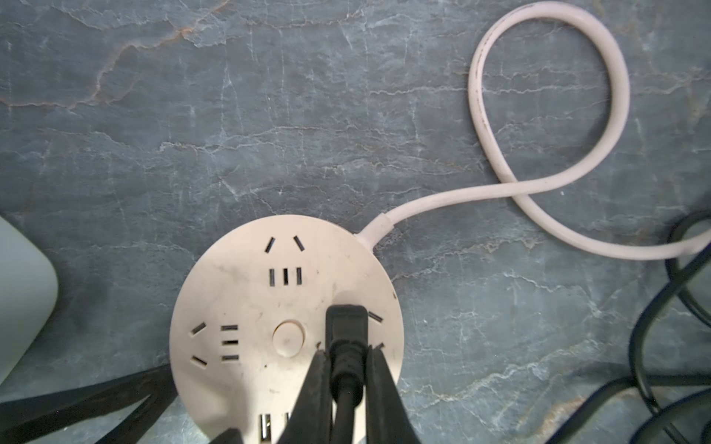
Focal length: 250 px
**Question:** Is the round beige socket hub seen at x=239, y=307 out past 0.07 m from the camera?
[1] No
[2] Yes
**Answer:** [2] Yes

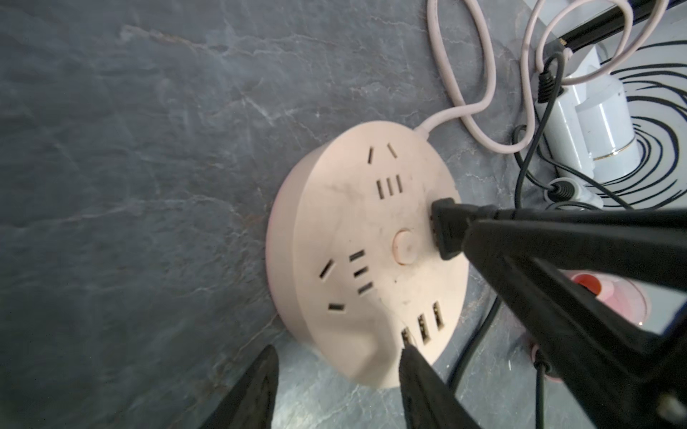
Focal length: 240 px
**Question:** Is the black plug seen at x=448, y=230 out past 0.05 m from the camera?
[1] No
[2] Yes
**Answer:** [2] Yes

